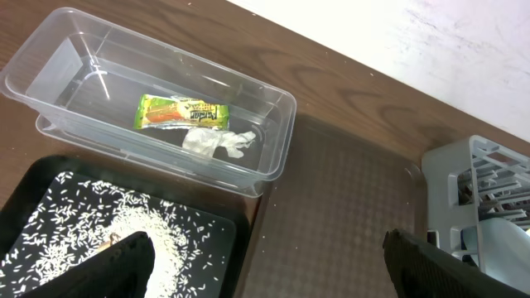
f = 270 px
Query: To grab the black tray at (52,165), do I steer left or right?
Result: Left
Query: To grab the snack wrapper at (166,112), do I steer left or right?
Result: Left
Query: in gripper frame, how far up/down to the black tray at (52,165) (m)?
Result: Down: 0.098 m
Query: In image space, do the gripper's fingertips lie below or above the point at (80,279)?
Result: Above
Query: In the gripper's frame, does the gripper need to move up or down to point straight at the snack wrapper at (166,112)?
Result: Down
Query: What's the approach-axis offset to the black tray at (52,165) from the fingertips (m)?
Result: 0.229 m
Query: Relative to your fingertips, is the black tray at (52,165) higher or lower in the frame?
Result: Higher
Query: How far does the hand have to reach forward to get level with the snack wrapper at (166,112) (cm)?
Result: 31.3 cm
